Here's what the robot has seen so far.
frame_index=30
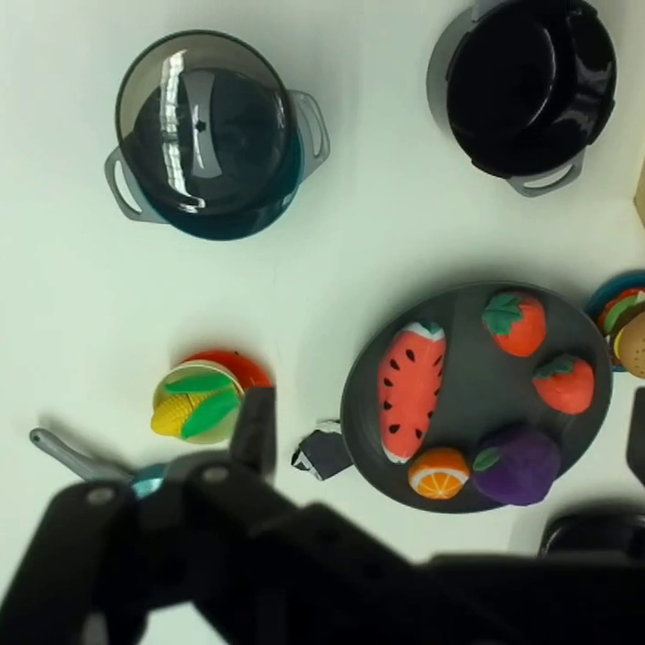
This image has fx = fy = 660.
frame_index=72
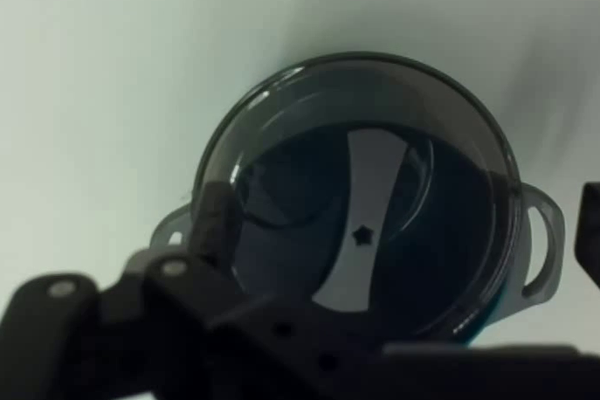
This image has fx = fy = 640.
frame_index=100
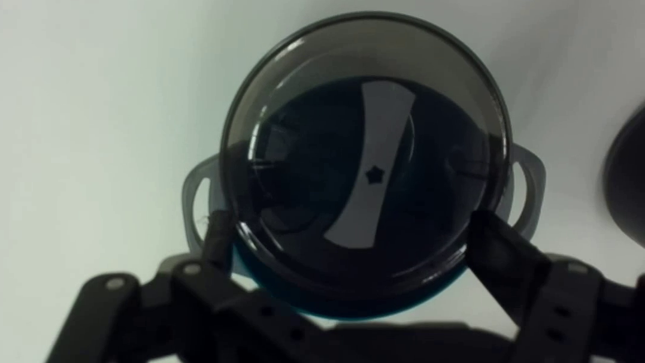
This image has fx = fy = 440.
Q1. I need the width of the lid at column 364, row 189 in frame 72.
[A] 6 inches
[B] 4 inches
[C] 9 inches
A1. [B]

